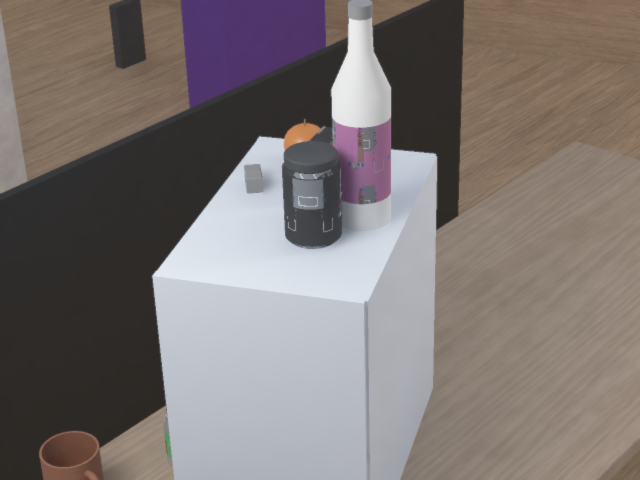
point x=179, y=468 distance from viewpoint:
1.77 meters
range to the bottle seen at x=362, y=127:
1.64 meters
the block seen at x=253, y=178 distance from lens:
1.80 meters
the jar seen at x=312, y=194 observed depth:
1.63 meters
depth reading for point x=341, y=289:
1.59 meters
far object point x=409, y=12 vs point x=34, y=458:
point x=409, y=12
